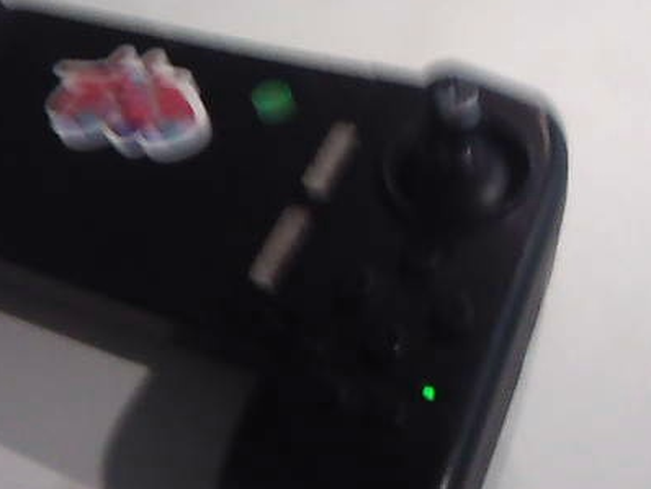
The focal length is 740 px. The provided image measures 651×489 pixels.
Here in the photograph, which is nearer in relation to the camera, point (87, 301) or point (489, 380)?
point (489, 380)

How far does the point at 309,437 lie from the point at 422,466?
0.019 meters

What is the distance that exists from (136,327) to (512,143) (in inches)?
3.46

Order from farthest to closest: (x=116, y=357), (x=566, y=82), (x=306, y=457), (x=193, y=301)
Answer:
(x=566, y=82) → (x=116, y=357) → (x=193, y=301) → (x=306, y=457)

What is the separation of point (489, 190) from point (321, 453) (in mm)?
58

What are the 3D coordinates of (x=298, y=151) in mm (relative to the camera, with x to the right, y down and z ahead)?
(-6, -21, 169)

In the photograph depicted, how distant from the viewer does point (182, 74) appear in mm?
192

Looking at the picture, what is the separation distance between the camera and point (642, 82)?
0.655ft

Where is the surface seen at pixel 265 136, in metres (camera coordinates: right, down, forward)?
(-0.014, -0.025, 0.174)

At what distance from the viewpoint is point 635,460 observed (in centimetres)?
14.6

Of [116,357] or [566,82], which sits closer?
[116,357]

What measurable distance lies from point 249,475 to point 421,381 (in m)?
0.032

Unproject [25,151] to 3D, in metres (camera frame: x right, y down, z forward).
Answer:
(-0.074, -0.023, 0.184)

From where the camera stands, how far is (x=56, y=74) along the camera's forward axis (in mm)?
199

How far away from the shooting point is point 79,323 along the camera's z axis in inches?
7.45

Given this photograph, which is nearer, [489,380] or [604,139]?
[489,380]

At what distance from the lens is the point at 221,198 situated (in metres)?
0.166

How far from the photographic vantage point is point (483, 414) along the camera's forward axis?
0.398 feet

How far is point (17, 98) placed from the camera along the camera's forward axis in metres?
0.196

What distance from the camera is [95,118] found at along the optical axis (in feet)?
0.613

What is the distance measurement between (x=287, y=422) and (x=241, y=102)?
8.8cm

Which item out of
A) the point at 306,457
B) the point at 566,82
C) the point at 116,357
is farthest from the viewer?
the point at 566,82
